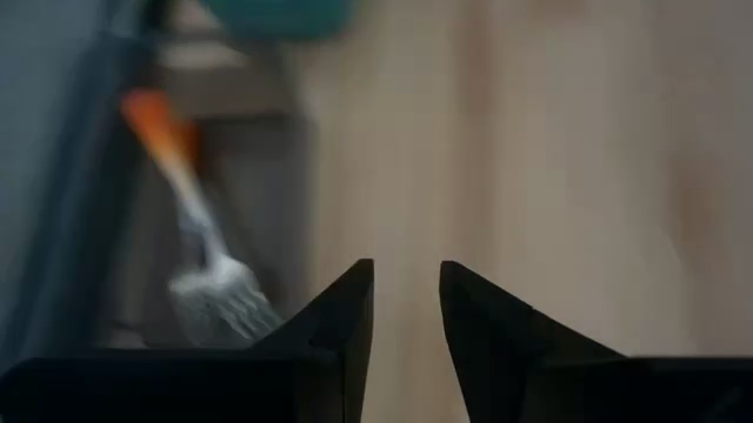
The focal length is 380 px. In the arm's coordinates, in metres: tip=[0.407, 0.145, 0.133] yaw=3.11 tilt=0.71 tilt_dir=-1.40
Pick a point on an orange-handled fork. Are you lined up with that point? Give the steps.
Orange-handled fork: at (221, 280)
Where the gripper would land, going straight down: (434, 318)
Error right in the image: about -0.123 m
Error up in the image: about 0.021 m
Image right, in the arm's axes = (cos(yaw), sin(yaw)) = (cos(3.11), sin(3.11)) = (-1.000, 0.032)
Image up, in the arm's axes = (-sin(yaw), cos(yaw)) = (-0.032, -1.000)
Move = error right * image right + error up * image up = -0.123 * (-1.000, 0.032) + 0.021 * (-0.032, -1.000) = (0.122, -0.025) m
Target = tip + move = (0.407, 0.145) + (0.122, -0.025) = (0.529, 0.120) m
Length of the move = sqrt(0.122^2 + (-0.025)^2) = 0.125 m
Lined up (within 0.02 m)? 0.125 >= 0.02, so no
